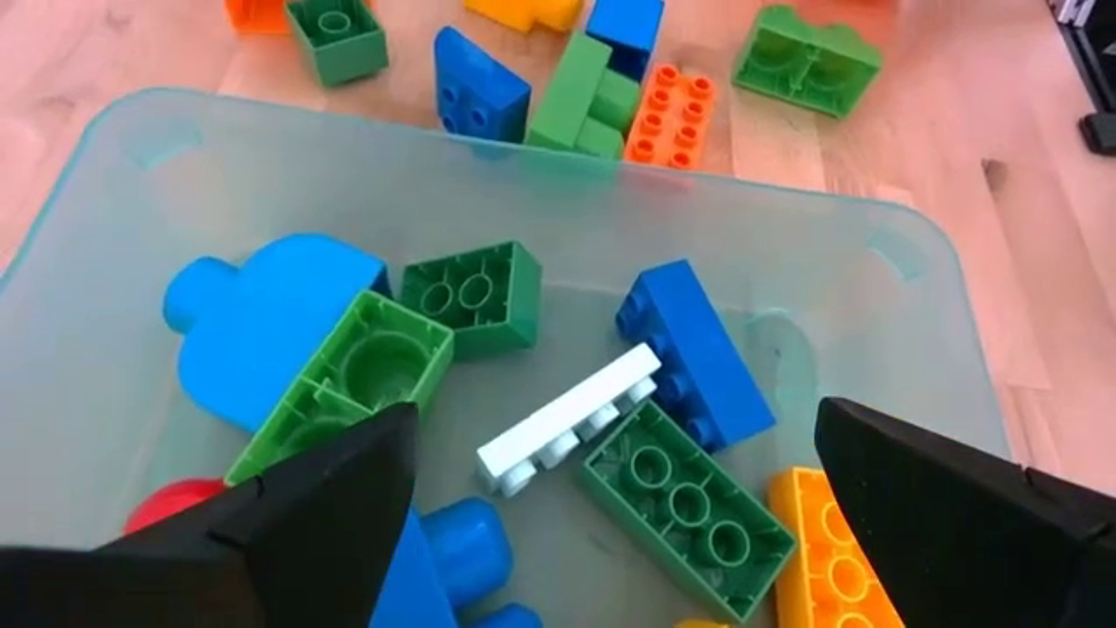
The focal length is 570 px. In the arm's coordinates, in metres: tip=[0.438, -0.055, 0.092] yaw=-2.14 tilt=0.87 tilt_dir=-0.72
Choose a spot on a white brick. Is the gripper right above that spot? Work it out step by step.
White brick: pixel (571, 419)
Where the gripper would land: (544, 509)
Offset right in the image ≈ 0.004 m
Offset up in the image ≈ 0.020 m
Image right, in the arm's axes = (cos(yaw), sin(yaw)) = (cos(-2.14), sin(-2.14)) = (-0.539, -0.842)
Image up, in the arm's axes = (-sin(yaw), cos(yaw)) = (0.842, -0.539)
Move = offset right × image right + offset up × image up = 0.004 × (-0.539, -0.842) + 0.020 × (0.842, -0.539) = (0.015, -0.014) m
New position = tip + move = (0.438, -0.055) + (0.015, -0.014) = (0.453, -0.069) m
Distance to move = √(0.015² + (-0.014)²) = 0.021 m
Lined up (within 0.02 m)? 0.021 ≥ 0.02, so no
